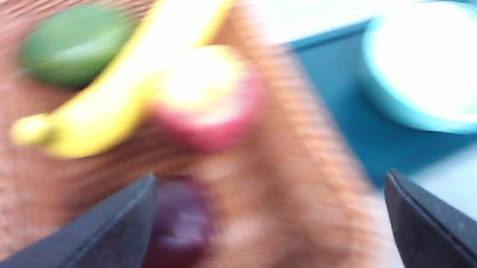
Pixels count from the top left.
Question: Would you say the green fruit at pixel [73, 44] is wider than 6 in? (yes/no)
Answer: no

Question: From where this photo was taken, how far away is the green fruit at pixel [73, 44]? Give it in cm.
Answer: Approximately 28.8 cm.

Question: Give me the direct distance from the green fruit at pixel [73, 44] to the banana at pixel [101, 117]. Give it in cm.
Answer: Best guess: 6.6 cm.

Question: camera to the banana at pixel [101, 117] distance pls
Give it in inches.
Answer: The camera is 10.2 in from the banana at pixel [101, 117].

